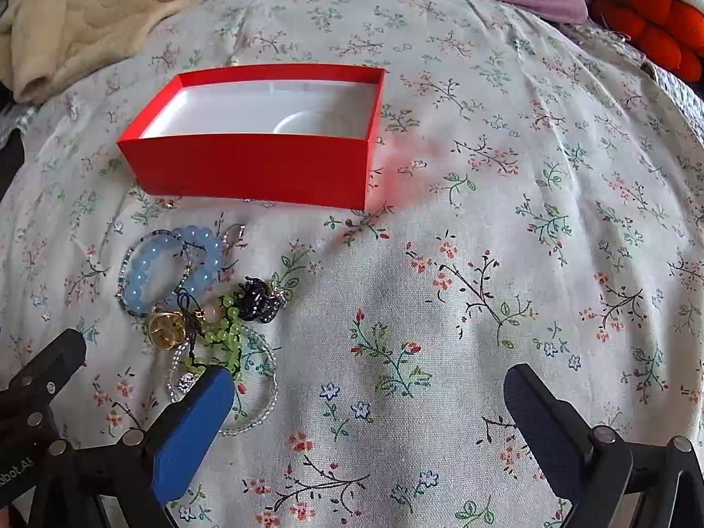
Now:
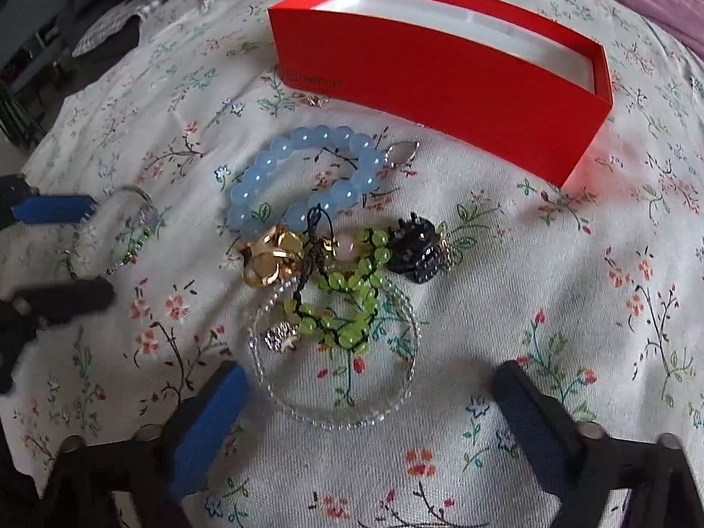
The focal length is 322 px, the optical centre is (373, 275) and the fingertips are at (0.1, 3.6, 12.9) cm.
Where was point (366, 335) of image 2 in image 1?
[238, 367]
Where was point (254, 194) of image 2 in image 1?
[140, 289]
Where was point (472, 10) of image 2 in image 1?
[274, 80]
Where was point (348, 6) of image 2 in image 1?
[176, 111]
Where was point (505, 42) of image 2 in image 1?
[301, 102]
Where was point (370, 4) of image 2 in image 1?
[195, 101]
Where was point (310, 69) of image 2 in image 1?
[161, 181]
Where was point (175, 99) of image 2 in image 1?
[73, 227]
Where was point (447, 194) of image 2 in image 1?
[273, 251]
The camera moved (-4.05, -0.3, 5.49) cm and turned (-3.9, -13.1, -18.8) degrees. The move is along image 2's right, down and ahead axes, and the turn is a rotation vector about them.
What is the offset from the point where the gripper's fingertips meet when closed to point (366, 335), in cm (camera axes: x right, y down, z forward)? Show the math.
In image 1: (238, 367)
Lens distortion: too large to triangulate
Estimated depth: about 10.9 cm
Right of the camera = (x - centre x) * depth / focal length = (366 - 373) * 10.9 / 322 = -0.2 cm
Down from the camera = (y - centre y) * depth / focal length = (335 - 275) * 10.9 / 322 = 2.0 cm
Offset = (right, down, depth) - fingertips = (-0.2, 2.0, 10.9) - (0.1, 3.6, 12.9) = (-0.3, -1.6, -2.0) cm
If I closed now, would that point be between the fingertips? no
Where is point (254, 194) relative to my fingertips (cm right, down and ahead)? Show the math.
In image 1: (140, 289)
Lens distortion: too large to triangulate
Estimated depth: about 14.2 cm
Right of the camera: about -5.6 cm
Down from the camera: about -3.9 cm
Offset = (right, down, depth) - fingertips = (-5.6, -3.9, 14.2) - (0.1, 3.6, 12.9) = (-5.7, -7.5, 1.3) cm
If I closed now, would that point be between the fingertips? no
